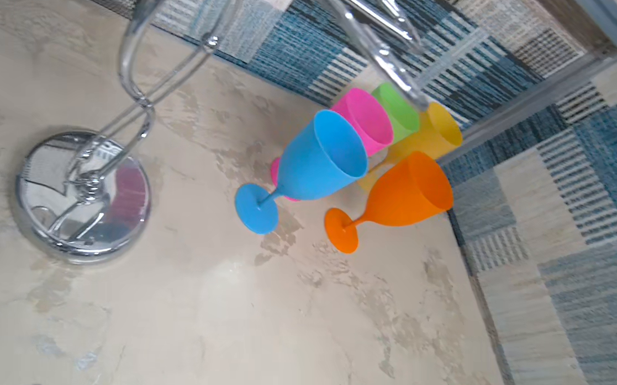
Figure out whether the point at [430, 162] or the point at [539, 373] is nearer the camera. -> the point at [430, 162]
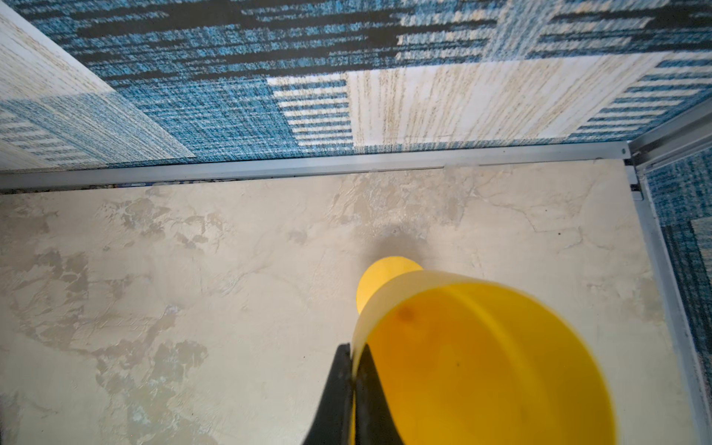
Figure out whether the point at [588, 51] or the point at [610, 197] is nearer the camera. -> the point at [588, 51]
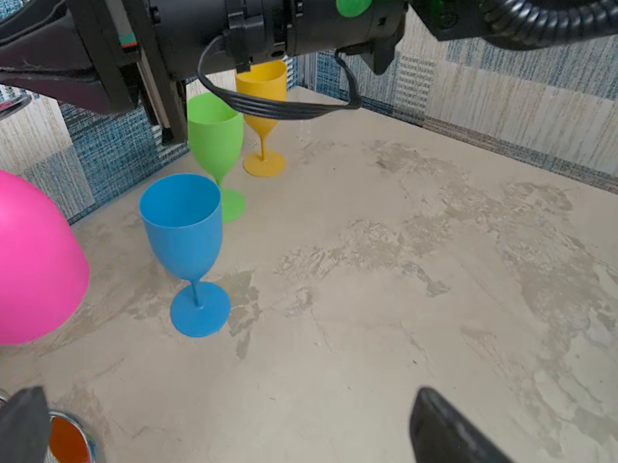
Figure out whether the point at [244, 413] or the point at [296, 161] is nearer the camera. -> the point at [244, 413]
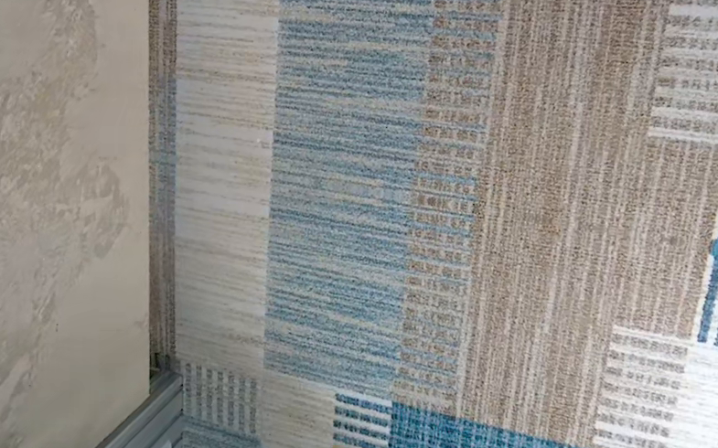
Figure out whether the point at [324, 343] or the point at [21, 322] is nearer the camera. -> the point at [21, 322]
